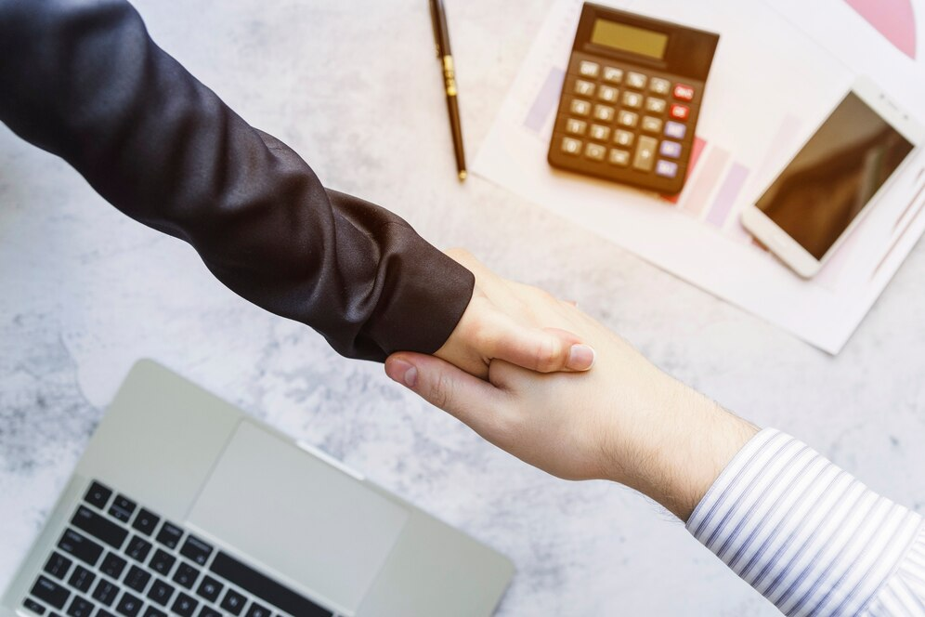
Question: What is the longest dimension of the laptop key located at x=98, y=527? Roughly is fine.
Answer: approximately 40 millimetres

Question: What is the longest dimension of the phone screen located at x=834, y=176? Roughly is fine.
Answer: approximately 107 millimetres

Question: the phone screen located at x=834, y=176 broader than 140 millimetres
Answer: no

